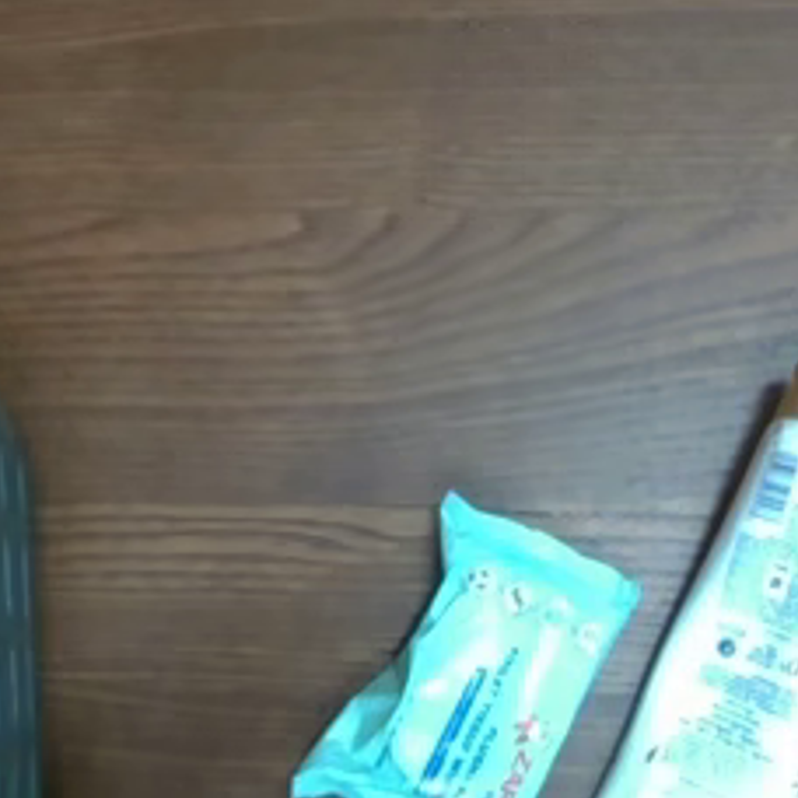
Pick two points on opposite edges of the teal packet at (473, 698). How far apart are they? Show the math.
Real size ~ 6.5 cm
Endpoints: (399, 658), (558, 745)
Size in the image = sqrt((558 - 399)**2 + (745 - 658)**2) = 181 px
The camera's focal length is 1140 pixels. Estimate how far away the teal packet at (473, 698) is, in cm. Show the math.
Distance from the camera = focal length * real size / size in the image = 1140 * 6.5 / 181 = 40.9 cm
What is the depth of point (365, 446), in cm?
45.5
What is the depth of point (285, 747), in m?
0.433
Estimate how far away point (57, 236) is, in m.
0.482
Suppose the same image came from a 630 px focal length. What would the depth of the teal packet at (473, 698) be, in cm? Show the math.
Distance from the camera = focal length * real size / size in the image = 630 * 6.5 / 181 = 22.6 cm
